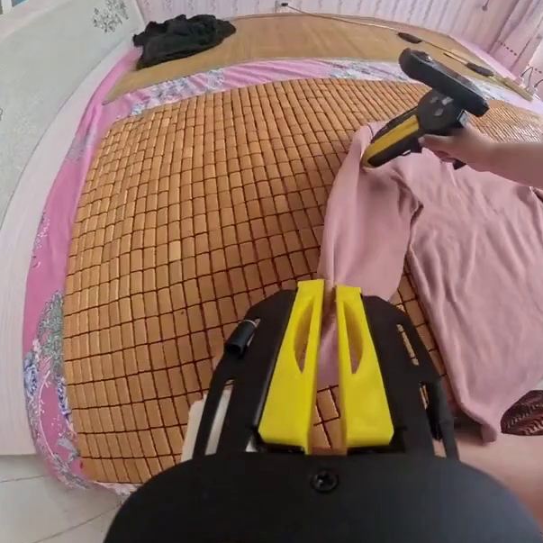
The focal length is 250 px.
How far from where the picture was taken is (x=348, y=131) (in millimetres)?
565

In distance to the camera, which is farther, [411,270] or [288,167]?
[288,167]

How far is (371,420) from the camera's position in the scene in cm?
5.9

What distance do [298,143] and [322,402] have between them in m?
0.535

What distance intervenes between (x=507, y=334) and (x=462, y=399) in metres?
0.162

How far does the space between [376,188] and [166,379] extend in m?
0.505

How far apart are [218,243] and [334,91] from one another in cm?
61.0

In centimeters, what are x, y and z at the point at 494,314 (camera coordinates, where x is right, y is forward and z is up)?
(39.6, 33.4, -7.8)

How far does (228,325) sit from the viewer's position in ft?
1.309

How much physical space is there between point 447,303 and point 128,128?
38.03 inches

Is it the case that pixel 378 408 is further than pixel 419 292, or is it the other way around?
pixel 419 292

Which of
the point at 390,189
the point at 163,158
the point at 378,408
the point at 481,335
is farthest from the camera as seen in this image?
the point at 163,158

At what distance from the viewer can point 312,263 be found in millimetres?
419

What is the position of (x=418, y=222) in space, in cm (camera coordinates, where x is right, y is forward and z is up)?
(27.5, 42.4, 9.7)

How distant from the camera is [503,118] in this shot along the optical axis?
631 millimetres

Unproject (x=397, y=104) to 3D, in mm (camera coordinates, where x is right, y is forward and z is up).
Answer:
(362, 632, 533)

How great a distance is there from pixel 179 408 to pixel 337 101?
82.3cm

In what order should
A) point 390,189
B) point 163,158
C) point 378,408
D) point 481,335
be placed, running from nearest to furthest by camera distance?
point 378,408 < point 481,335 < point 390,189 < point 163,158

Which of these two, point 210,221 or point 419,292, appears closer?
point 419,292

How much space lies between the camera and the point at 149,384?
0.375 m

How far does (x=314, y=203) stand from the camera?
47.6 cm

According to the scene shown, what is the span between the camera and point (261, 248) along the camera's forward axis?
0.445 meters

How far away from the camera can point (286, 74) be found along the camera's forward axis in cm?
73.3
